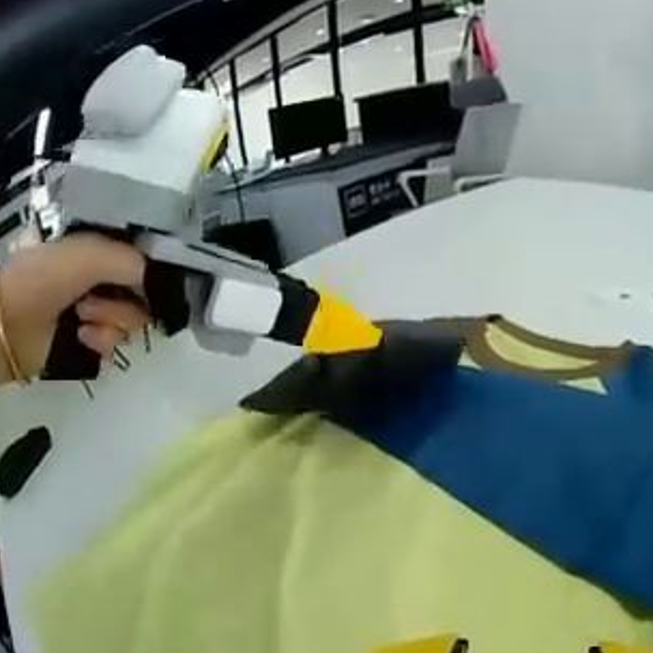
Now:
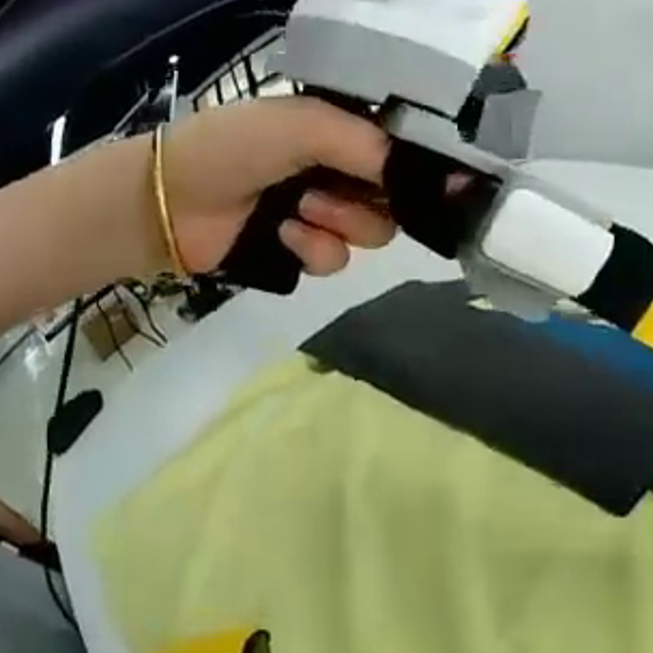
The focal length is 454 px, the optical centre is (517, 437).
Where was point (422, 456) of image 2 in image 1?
[366, 552]
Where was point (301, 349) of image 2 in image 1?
[244, 404]
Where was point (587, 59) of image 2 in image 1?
[571, 73]
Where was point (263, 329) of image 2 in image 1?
[212, 370]
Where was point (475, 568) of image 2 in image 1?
out of view
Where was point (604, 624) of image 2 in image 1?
out of view
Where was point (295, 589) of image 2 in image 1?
out of view
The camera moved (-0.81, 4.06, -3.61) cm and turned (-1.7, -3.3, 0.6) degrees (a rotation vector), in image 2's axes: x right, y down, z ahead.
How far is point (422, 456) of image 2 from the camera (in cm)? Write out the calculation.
In image 1: (366, 552)
Lens distortion: too large to triangulate
Estimated depth ≈ 25.5 cm
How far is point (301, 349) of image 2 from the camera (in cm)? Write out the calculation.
In image 1: (244, 404)
Lens distortion: too large to triangulate
Estimated depth ≈ 34.0 cm
